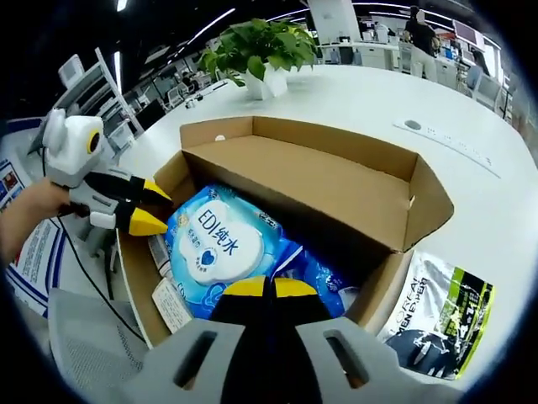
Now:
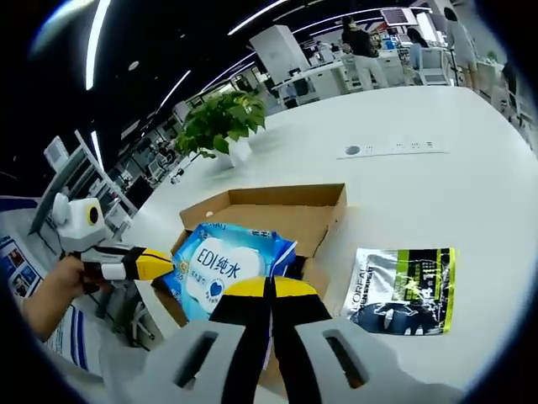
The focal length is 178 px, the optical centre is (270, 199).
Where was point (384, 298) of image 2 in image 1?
[428, 325]
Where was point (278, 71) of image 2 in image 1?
[327, 33]
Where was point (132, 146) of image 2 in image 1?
[155, 72]
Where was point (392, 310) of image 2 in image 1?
[430, 344]
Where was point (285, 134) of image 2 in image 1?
[330, 84]
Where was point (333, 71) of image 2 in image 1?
[385, 52]
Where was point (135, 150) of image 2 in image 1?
[158, 76]
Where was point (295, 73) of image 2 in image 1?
[345, 40]
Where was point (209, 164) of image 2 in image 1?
[233, 93]
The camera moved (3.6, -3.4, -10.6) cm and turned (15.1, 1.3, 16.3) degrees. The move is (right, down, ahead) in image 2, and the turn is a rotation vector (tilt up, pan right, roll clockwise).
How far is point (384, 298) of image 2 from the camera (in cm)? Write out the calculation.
Match in image 1: (428, 325)
Lens distortion: too large to triangulate
Estimated depth ≈ 16.3 cm
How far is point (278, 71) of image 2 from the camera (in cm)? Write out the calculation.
Match in image 1: (327, 33)
Lens distortion: too large to triangulate
Estimated depth ≈ 429.5 cm
